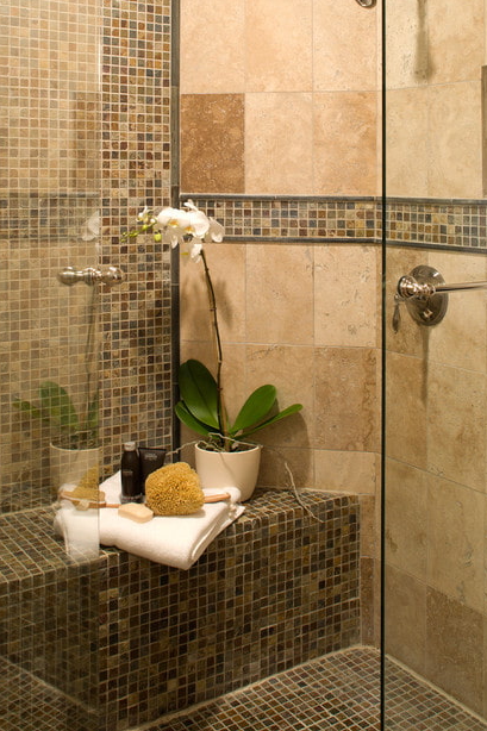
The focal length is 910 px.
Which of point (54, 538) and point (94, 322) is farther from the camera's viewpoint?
point (94, 322)

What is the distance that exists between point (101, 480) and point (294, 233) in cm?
89

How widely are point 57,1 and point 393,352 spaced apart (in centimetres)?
82

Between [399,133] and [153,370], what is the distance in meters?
1.35

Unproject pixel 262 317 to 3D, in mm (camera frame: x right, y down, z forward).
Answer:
(56, -141, 2652)

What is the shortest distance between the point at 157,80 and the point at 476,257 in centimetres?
137

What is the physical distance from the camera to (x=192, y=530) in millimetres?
2202

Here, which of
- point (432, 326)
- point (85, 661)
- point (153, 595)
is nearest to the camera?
point (432, 326)

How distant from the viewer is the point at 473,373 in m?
1.56

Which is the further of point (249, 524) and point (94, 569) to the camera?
point (249, 524)

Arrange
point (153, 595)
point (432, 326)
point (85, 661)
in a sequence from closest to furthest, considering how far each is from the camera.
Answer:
point (432, 326), point (85, 661), point (153, 595)

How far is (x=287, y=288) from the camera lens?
2635 millimetres

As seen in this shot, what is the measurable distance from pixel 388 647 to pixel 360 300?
1274mm

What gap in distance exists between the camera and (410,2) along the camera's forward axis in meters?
1.44

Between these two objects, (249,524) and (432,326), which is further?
(249,524)

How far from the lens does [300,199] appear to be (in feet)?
8.52

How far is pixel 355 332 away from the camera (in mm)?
2627

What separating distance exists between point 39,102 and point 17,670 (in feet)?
2.79

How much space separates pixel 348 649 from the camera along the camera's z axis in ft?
8.67

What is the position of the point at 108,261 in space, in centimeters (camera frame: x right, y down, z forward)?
(-37, -29, 254)

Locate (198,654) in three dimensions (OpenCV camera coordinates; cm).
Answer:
(-12, 75, 235)

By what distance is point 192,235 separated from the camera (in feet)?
8.04

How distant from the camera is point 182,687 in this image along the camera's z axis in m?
2.34
